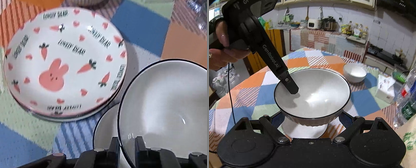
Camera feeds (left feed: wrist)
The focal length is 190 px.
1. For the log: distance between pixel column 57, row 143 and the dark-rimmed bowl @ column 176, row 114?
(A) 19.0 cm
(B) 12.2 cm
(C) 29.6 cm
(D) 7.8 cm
A
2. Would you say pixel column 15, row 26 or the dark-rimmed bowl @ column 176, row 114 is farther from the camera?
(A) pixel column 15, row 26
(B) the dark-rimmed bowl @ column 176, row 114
A
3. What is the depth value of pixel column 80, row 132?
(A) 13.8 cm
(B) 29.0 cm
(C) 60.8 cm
B
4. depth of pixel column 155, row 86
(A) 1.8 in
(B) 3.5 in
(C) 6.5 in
C
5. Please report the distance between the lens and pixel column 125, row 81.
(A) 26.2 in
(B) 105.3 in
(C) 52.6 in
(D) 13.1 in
D
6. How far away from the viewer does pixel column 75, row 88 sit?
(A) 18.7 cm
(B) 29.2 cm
B
